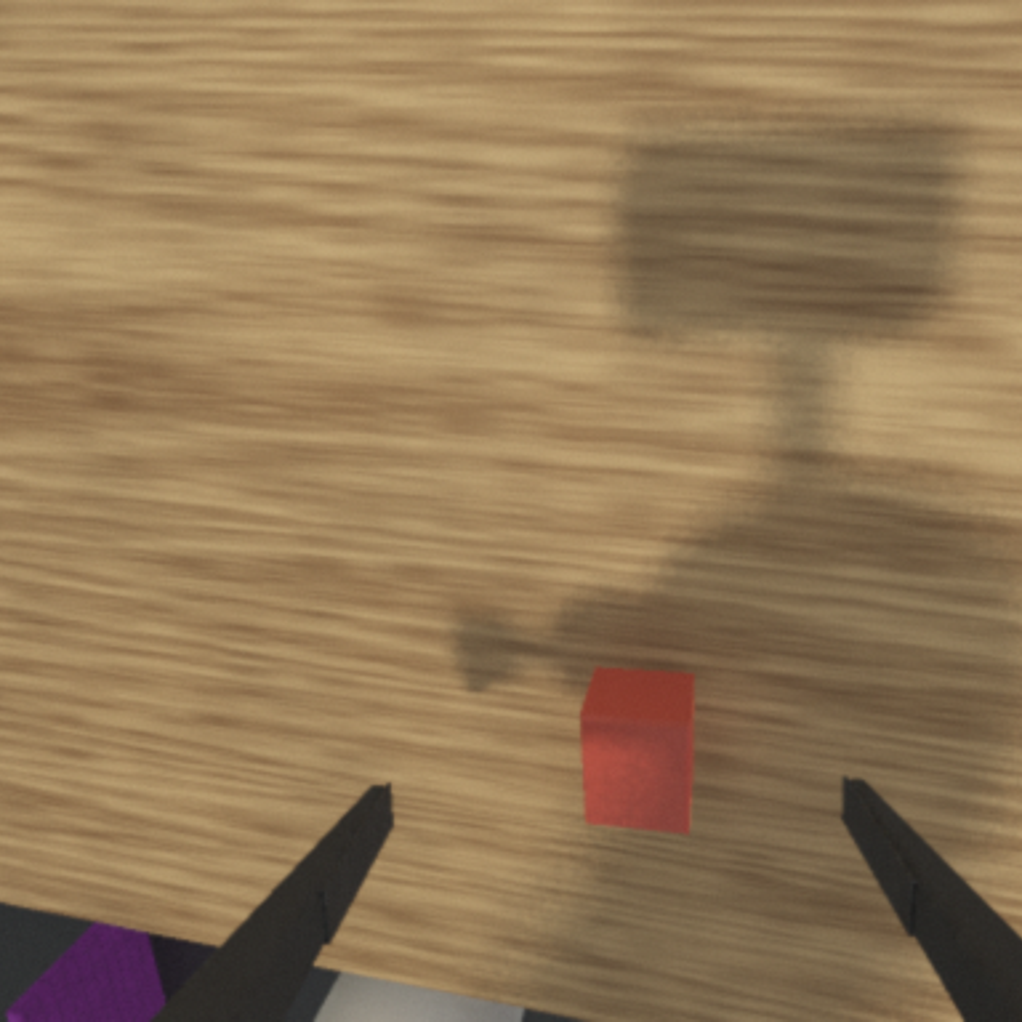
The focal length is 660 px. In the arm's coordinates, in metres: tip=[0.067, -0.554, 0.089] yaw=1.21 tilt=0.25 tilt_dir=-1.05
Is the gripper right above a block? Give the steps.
Block: at (637, 749)
Spot straight below the gripper: (632, 725)
Gap right in the image ≈ 0.002 m
Gap up in the image ≈ -0.008 m
Image right, in the arm's axes = (cos(yaw), sin(yaw)) = (cos(1.21), sin(1.21)) = (0.353, 0.936)
Image up, in the arm's axes = (-sin(yaw), cos(yaw)) = (-0.936, 0.353)
Move = gap right × image right + gap up × image up = 0.002 × (0.353, 0.936) + (-0.008) × (-0.936, 0.353) = (0.008, -0.001) m
New position = tip + move = (0.067, -0.554) + (0.008, -0.001) = (0.075, -0.555) m
Length of the move = √(0.008² + (-0.001)²) = 0.008 m
Lined up (within 0.02 m)? 0.008 < 0.02, so yes
